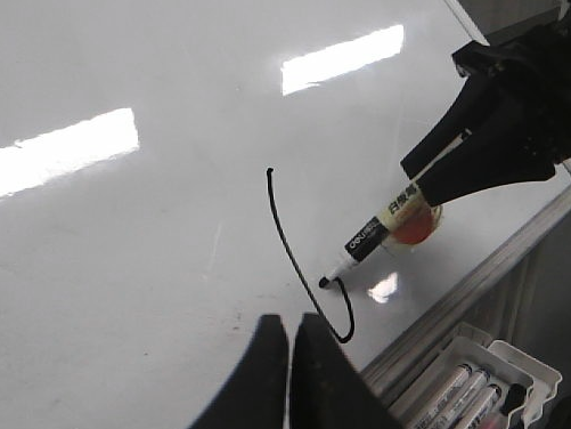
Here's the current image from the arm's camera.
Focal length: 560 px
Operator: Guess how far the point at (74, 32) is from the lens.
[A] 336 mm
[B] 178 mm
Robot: [A]
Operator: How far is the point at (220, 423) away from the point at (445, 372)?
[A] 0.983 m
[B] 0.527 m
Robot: [B]
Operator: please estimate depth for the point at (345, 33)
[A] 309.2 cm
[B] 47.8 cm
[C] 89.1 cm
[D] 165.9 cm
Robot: [B]
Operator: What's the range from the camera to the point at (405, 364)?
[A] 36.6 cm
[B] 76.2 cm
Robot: [A]
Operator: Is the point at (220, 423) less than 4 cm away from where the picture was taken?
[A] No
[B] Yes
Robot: [A]
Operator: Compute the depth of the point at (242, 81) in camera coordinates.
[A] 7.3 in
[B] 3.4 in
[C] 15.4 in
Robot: [C]
